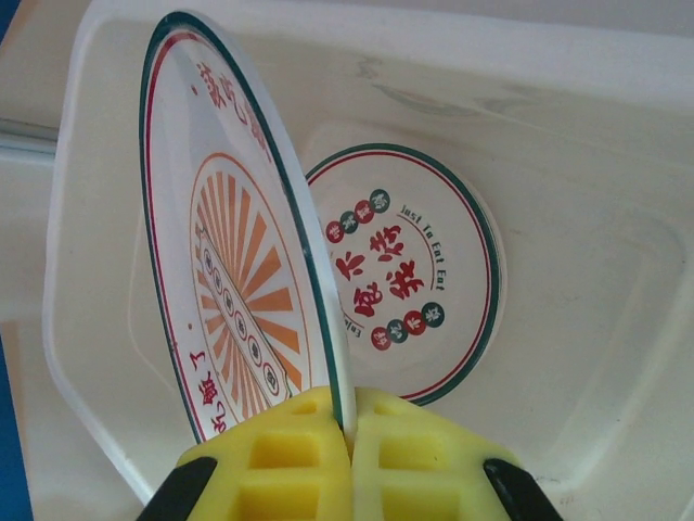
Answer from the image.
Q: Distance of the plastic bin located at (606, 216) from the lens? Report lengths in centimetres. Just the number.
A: 23.8
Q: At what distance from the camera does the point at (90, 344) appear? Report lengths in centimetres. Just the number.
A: 27.7
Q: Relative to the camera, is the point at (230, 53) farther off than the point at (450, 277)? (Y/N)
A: N
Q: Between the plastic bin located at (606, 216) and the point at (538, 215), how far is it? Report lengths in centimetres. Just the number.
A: 3.6
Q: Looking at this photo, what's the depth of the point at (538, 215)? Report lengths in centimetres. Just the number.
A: 25.8
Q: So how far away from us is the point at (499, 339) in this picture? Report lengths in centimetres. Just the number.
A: 27.6
